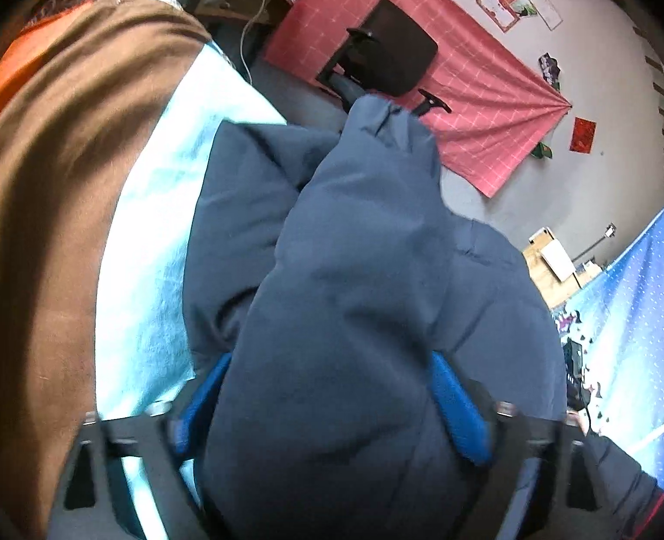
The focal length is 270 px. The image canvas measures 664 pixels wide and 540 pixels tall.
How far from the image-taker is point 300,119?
4.608ft

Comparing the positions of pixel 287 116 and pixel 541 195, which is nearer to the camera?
pixel 287 116

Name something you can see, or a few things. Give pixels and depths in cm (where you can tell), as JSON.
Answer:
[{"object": "brown blanket", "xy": [47, 205]}, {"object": "red wall cloth", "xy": [480, 96], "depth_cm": 120.7}, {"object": "black office chair", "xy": [389, 49]}, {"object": "dark navy puffer jacket", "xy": [350, 292]}, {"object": "light blue sheet", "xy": [155, 257]}]

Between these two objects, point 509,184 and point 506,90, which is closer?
point 506,90

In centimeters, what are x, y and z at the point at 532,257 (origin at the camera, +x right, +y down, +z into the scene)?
(119.9, -8.6, 124.8)

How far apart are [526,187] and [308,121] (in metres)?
1.78

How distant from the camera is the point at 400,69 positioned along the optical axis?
1.03 m

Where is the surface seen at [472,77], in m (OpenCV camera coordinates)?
(0.843, -1.174, 1.112)

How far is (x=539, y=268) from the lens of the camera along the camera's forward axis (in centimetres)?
119.1

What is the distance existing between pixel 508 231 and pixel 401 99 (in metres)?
1.58

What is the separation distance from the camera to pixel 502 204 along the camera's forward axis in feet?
6.05

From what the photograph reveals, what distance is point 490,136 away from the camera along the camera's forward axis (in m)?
1.43

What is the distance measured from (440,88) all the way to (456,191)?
32.94 inches

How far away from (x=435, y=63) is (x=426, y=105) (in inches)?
12.24

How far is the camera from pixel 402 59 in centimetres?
98.9

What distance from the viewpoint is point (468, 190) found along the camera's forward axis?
1.79 meters

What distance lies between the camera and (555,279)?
42.37 inches

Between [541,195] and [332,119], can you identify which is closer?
[332,119]
